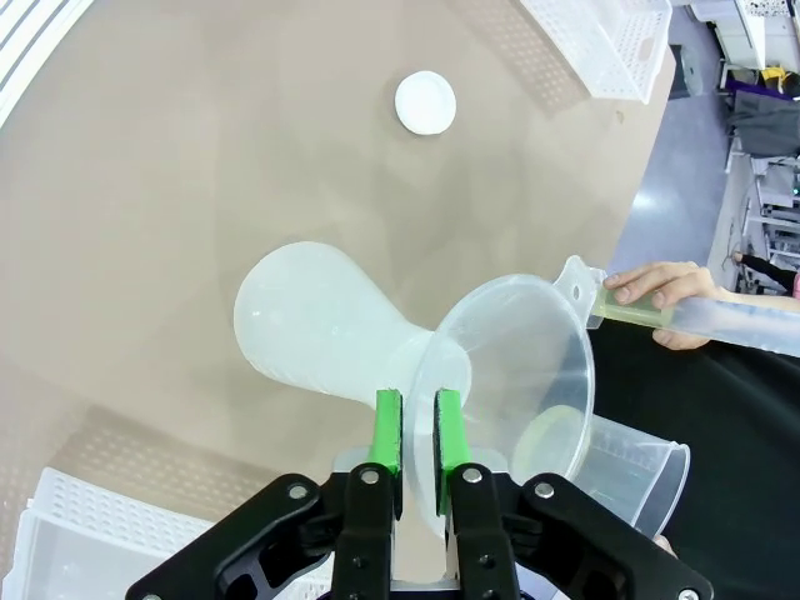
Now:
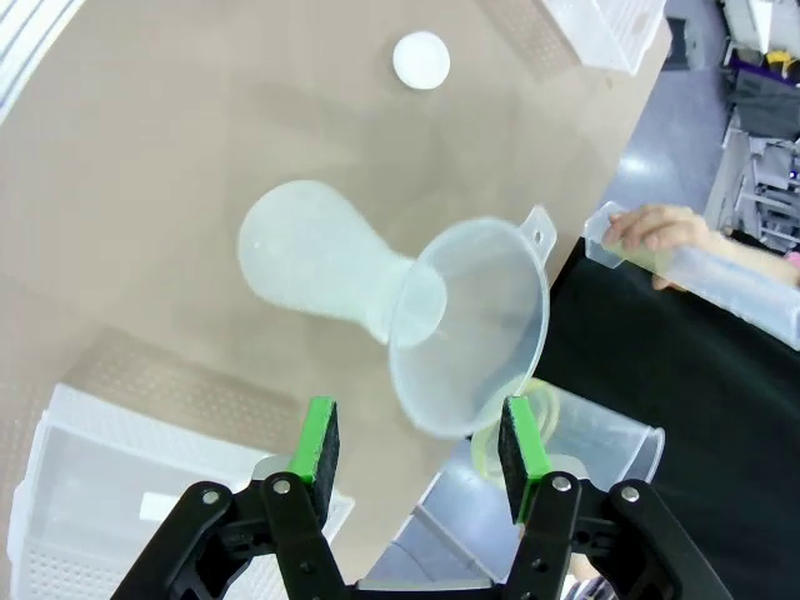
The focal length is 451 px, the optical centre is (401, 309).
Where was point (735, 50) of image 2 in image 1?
[730, 72]
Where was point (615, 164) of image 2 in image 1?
[631, 201]
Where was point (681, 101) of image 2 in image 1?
[682, 130]
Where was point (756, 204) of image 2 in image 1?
[763, 226]
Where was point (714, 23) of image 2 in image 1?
[708, 46]
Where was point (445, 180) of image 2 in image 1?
[458, 233]
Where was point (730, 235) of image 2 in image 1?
[741, 261]
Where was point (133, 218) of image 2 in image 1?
[116, 289]
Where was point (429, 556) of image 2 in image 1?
out of view
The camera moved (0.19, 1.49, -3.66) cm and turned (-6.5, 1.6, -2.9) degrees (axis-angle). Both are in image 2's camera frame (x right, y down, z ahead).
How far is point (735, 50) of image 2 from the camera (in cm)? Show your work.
Match in image 1: (730, 72)
Lens distortion: too large to triangulate
Estimated depth ≈ 258.0 cm
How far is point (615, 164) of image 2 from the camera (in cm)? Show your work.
Match in image 1: (631, 201)
Lens distortion: too large to triangulate
Estimated depth ≈ 58.7 cm
